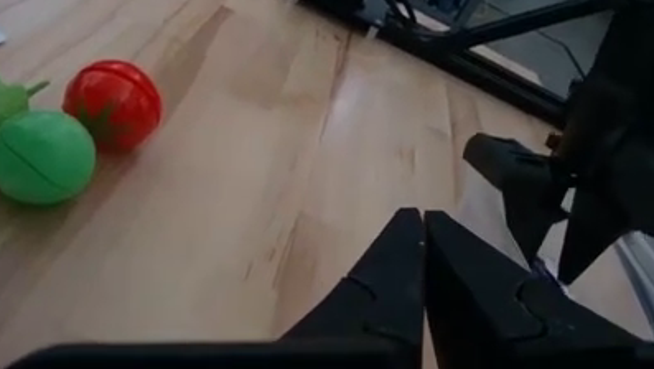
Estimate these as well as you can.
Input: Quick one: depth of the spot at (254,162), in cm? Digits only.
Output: 40.1
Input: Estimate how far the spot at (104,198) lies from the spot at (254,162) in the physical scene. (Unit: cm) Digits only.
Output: 11.2
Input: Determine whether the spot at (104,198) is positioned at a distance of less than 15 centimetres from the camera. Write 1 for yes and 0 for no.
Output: 0
